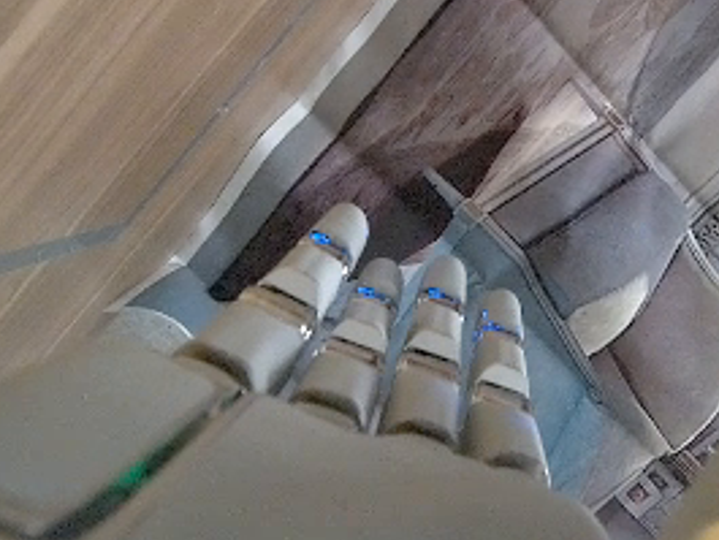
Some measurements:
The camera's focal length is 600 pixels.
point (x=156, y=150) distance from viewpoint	44.8 centimeters
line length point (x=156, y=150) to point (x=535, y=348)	45.4 centimeters
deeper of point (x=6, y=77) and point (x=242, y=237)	point (x=242, y=237)
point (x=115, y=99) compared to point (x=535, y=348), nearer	point (x=115, y=99)
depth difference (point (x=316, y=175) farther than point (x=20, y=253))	31.1 centimeters
